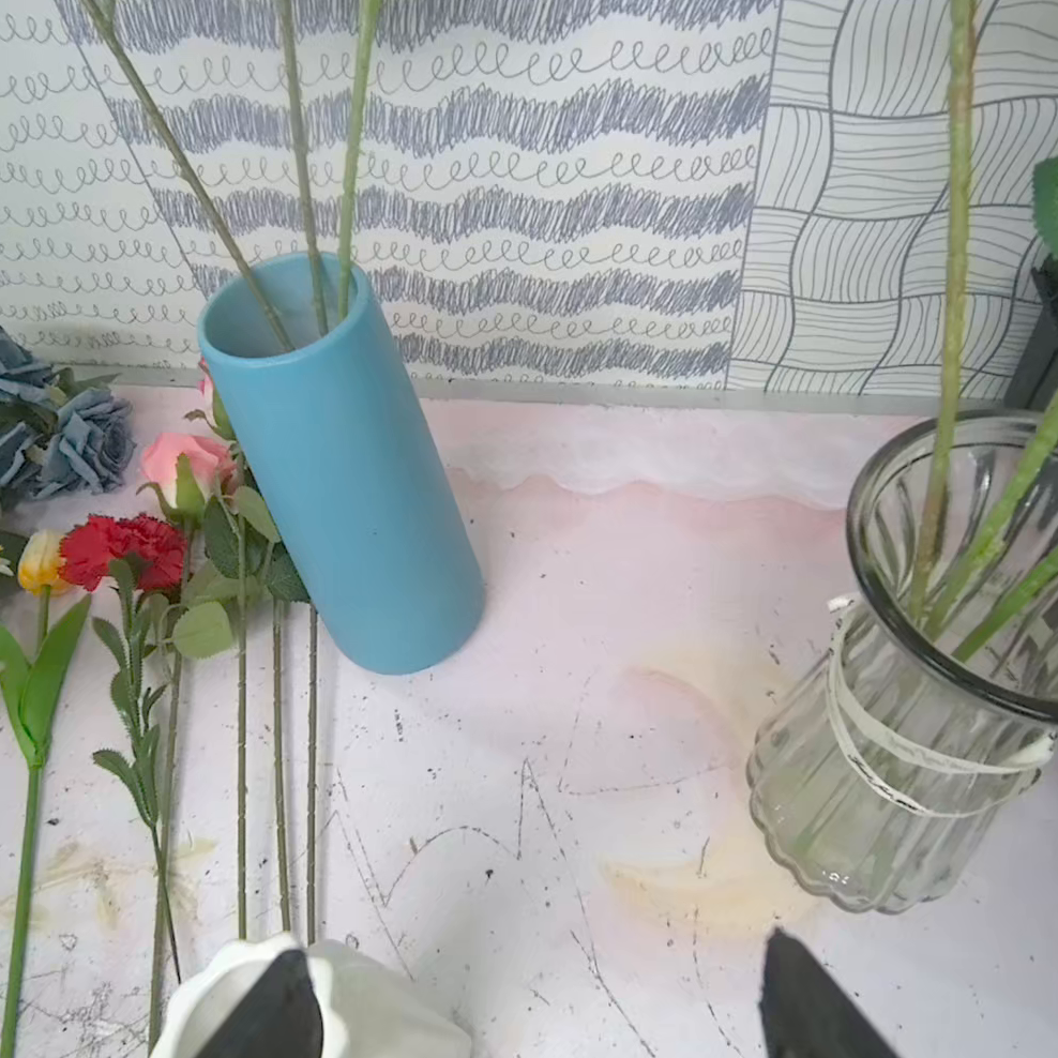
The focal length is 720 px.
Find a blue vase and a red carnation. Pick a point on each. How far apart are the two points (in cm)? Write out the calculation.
Blue vase: at (328, 419), depth ≈ 28.9 cm
Red carnation: at (100, 540), depth ≈ 43.6 cm
Gap across the image ≈ 18.4 cm
Depth gap = 43.6 - 28.9 = 14.7 cm
Straight-line distance = √(gap across the image² + depth gap²) = √(18.4² + 14.7²) = 23.6 cm
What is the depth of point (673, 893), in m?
0.357
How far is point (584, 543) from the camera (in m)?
0.477
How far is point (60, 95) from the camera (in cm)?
46.8
